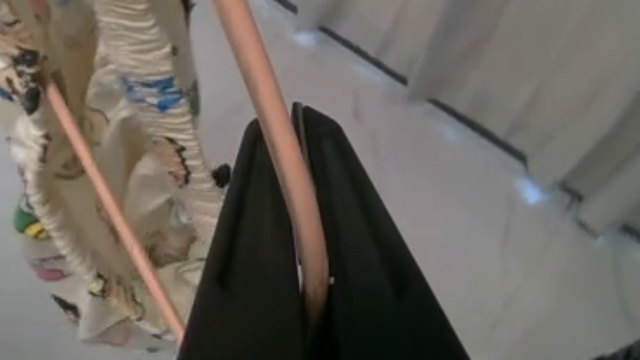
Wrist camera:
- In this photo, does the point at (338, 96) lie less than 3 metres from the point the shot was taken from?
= Yes
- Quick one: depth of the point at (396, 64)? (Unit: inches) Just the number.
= 65.9
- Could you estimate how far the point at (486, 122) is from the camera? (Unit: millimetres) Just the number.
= 1620
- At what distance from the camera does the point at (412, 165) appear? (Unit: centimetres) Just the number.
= 152.4
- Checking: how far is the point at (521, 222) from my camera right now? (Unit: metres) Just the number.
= 1.499
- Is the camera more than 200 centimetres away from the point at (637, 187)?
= No
